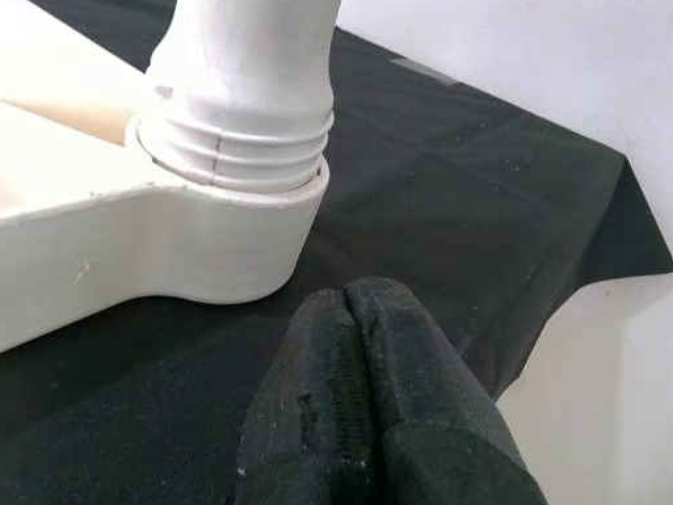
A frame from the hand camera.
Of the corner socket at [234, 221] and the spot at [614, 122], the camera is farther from the spot at [614, 122].
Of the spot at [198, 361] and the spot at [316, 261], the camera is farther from the spot at [316, 261].
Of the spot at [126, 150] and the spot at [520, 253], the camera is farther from the spot at [520, 253].
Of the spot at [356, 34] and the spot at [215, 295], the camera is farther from the spot at [356, 34].
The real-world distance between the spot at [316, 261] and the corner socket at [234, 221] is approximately seven centimetres.
